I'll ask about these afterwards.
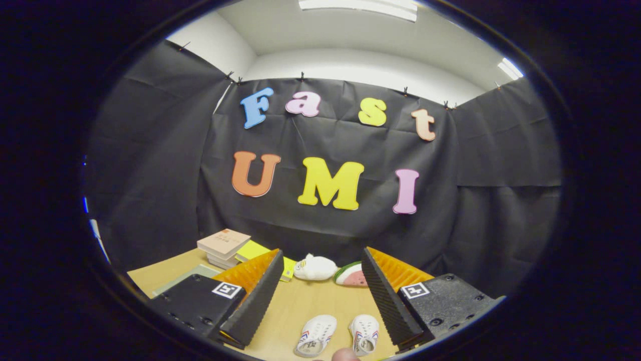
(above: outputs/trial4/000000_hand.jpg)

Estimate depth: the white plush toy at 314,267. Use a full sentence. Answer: In camera coordinates, the white plush toy at 314,267 has a depth of 56.8 centimeters.
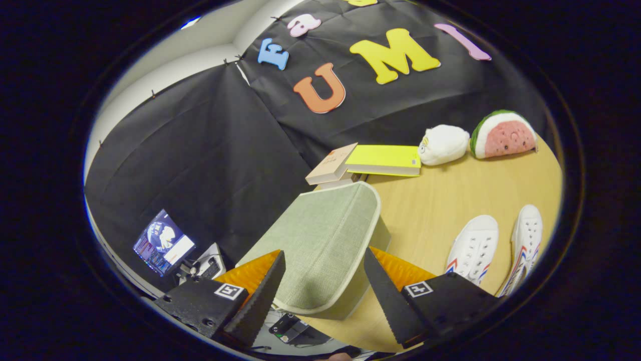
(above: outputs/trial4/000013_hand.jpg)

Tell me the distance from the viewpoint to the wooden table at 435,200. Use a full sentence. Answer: The wooden table at 435,200 is at a depth of 33.0 centimeters.
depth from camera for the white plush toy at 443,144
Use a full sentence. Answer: The depth of the white plush toy at 443,144 is 36.6 centimeters.
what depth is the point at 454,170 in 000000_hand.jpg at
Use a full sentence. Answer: Relative to the camera, the point at 454,170 in 000000_hand.jpg sits at a depth of 78.2 centimeters.
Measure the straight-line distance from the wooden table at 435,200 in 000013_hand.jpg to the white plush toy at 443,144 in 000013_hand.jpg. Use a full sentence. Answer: The actual distance between the wooden table at 435,200 in 000013_hand.jpg and the white plush toy at 443,144 in 000013_hand.jpg is close to 19.8 centimeters.
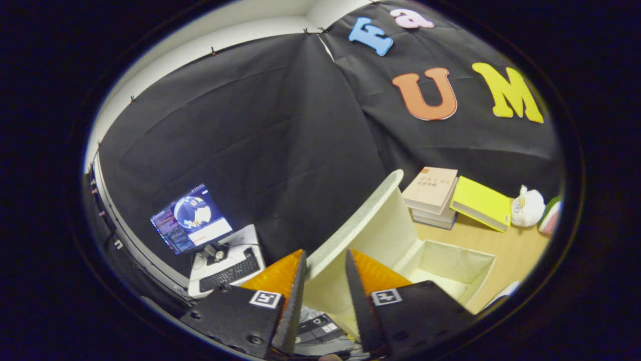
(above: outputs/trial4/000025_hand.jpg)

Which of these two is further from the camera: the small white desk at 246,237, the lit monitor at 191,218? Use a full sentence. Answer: Of the small white desk at 246,237 and the lit monitor at 191,218, the camera is farther from the small white desk.
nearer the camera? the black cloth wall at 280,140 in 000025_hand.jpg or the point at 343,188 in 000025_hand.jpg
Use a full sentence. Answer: Between the black cloth wall at 280,140 in 000025_hand.jpg and the point at 343,188 in 000025_hand.jpg, the one closer to the camera is the black cloth wall at 280,140 in 000025_hand.jpg.
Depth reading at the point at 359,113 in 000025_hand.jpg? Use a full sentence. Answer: The distance between the lens and the point at 359,113 in 000025_hand.jpg is 95.8 centimeters.
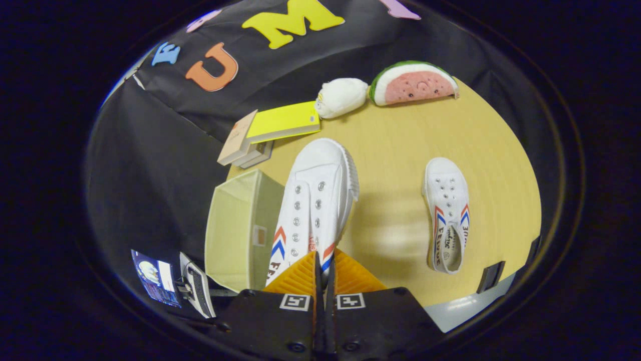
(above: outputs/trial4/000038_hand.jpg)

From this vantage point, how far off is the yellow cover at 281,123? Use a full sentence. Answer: In camera coordinates, the yellow cover at 281,123 has a depth of 50.2 centimeters.
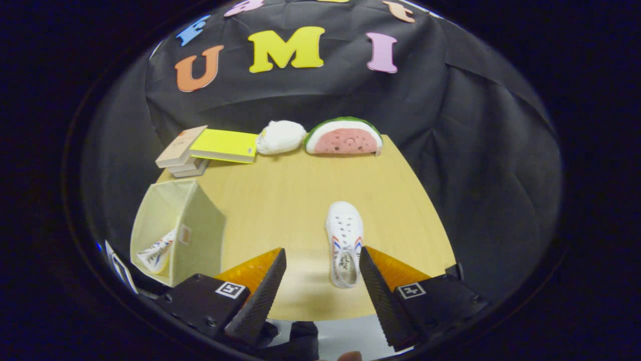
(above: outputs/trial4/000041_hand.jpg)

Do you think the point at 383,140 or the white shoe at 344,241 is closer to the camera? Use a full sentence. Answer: Comparing the point at 383,140 and the white shoe at 344,241, the smaller distance from the camera belongs to the white shoe at 344,241.
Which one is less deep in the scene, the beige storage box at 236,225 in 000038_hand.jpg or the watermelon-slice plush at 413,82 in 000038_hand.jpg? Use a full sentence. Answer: Out of the beige storage box at 236,225 in 000038_hand.jpg and the watermelon-slice plush at 413,82 in 000038_hand.jpg, closest to the camera is the watermelon-slice plush.
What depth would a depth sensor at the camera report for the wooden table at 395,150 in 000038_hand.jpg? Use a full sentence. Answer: From the lens, the wooden table at 395,150 in 000038_hand.jpg is about 33.7 centimeters away.
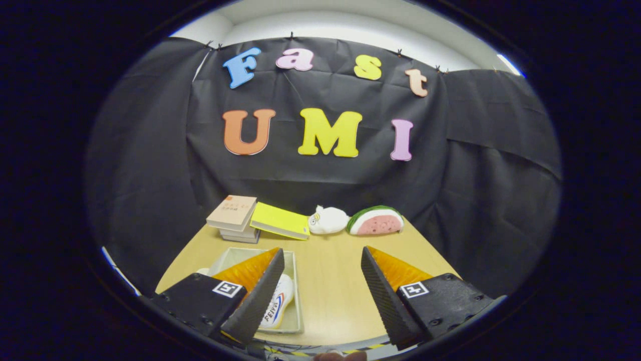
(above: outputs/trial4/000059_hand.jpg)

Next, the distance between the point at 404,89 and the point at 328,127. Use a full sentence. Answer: The 3D distance between the point at 404,89 and the point at 328,127 comes to 51.9 centimeters.
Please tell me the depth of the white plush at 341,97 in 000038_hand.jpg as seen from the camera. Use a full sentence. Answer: Along the camera's viewing axis, the white plush at 341,97 in 000038_hand.jpg is 39.9 centimeters out.
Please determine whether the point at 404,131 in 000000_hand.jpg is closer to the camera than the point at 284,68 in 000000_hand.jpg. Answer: Yes.
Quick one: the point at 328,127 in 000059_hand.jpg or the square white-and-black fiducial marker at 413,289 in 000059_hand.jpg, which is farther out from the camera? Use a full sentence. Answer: Measured from the camera, the farther of the square white-and-black fiducial marker at 413,289 in 000059_hand.jpg and the point at 328,127 in 000059_hand.jpg is the point at 328,127 in 000059_hand.jpg.
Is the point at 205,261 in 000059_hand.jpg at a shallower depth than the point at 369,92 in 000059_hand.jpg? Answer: Yes.
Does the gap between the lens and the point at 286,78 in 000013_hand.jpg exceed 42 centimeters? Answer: Yes.
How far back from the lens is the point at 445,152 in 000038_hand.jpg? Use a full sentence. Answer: From the lens, the point at 445,152 in 000038_hand.jpg is about 26.5 centimeters away.
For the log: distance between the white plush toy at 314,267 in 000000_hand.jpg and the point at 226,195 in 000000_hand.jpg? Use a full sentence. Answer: The white plush toy at 314,267 in 000000_hand.jpg and the point at 226,195 in 000000_hand.jpg sit about 77.1 centimeters from each other.
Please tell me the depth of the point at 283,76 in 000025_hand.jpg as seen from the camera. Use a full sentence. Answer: The point at 283,76 in 000025_hand.jpg sits 76.0 centimeters from the camera.
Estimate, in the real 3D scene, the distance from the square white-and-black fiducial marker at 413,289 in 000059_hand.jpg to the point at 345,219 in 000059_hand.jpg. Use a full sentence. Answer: A string stretched from the square white-and-black fiducial marker at 413,289 in 000059_hand.jpg to the point at 345,219 in 000059_hand.jpg would measure 57.9 centimeters.
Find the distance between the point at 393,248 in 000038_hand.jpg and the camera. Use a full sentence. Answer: The point at 393,248 in 000038_hand.jpg sits 24.6 centimeters from the camera.
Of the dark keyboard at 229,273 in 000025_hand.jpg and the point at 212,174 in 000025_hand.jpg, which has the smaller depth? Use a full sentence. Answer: Out of the dark keyboard at 229,273 in 000025_hand.jpg and the point at 212,174 in 000025_hand.jpg, closest to the camera is the dark keyboard at 229,273 in 000025_hand.jpg.
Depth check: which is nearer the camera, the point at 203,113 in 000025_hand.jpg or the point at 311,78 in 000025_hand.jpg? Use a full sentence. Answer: Between the point at 203,113 in 000025_hand.jpg and the point at 311,78 in 000025_hand.jpg, the one more in the foreground is the point at 203,113 in 000025_hand.jpg.
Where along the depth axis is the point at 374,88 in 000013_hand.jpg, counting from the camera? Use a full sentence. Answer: The point at 374,88 in 000013_hand.jpg appears at a camera distance of 59.6 centimeters.
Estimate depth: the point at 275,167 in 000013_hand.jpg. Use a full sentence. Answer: The estimated depth of the point at 275,167 in 000013_hand.jpg from the camera is 110.9 centimeters.
